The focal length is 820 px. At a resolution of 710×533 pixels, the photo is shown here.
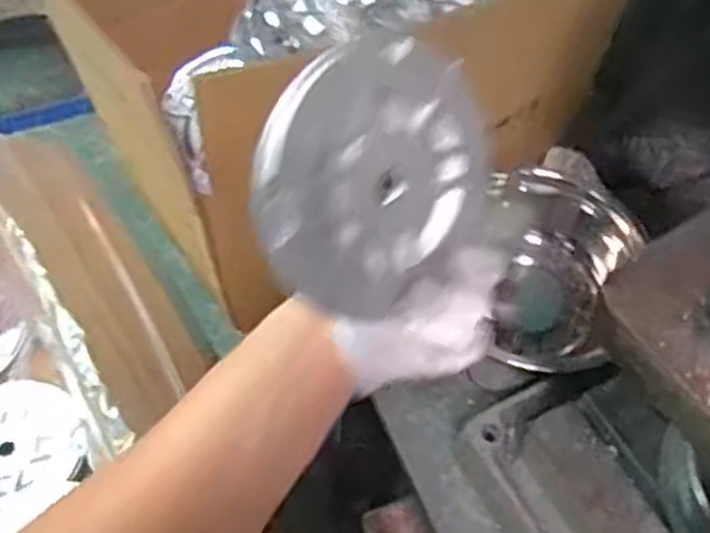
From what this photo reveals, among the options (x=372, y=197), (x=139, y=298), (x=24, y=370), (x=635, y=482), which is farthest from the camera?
(x=24, y=370)

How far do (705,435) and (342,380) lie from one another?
0.190 meters

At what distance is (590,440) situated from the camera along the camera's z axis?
666mm

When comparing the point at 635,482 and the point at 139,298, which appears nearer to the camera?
the point at 635,482

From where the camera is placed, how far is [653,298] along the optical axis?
17.98 inches

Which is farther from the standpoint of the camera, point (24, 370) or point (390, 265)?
point (24, 370)

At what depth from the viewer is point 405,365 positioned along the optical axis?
1.427 feet

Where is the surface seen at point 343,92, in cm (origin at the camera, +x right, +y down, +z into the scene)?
(-0.5, -8.0, 37.3)

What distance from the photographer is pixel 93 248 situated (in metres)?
0.754

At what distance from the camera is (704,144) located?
3.211 ft

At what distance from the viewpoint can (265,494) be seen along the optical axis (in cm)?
41.5

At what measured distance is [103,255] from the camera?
0.755m

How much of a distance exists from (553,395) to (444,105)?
365 millimetres

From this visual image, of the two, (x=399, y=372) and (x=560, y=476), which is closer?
(x=399, y=372)

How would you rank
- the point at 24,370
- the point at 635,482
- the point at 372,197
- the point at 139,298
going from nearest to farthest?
the point at 372,197 → the point at 635,482 → the point at 139,298 → the point at 24,370

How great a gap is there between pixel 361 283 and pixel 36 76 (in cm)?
164.7

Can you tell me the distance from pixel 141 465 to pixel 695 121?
82.8 cm

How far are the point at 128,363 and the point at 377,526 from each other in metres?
0.387

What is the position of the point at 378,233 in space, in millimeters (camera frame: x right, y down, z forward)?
(12, -17, 407)

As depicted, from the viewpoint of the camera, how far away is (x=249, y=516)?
0.412 metres

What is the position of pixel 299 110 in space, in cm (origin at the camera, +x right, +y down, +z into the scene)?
(-2.4, -6.9, 36.2)

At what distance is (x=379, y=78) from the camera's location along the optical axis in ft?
1.256
